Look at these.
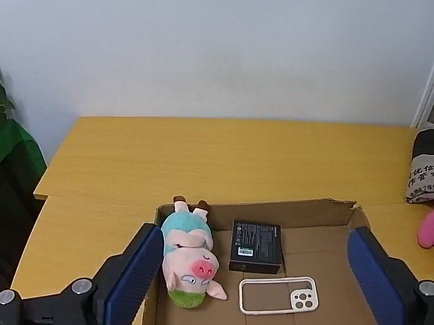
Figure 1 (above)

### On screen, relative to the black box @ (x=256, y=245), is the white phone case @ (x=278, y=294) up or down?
down

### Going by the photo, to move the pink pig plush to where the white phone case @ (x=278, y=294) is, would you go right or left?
right

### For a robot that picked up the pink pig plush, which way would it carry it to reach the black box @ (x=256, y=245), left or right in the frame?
right

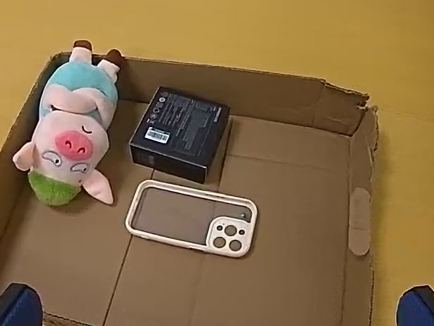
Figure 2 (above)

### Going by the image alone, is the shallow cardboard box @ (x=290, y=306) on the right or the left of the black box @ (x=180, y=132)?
right

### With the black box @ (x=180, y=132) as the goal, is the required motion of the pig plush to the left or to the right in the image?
right

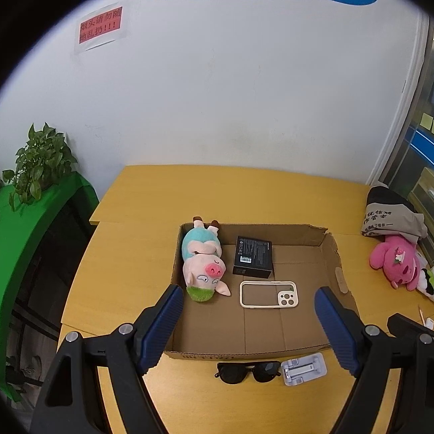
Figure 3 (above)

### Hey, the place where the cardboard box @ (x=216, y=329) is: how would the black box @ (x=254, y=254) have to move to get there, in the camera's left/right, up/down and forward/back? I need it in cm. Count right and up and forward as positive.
(-8.8, -16.7, -11.3)

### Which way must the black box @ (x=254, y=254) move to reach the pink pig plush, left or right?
right

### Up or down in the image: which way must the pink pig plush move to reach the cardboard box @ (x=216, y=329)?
down

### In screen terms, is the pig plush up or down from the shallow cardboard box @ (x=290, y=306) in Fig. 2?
up

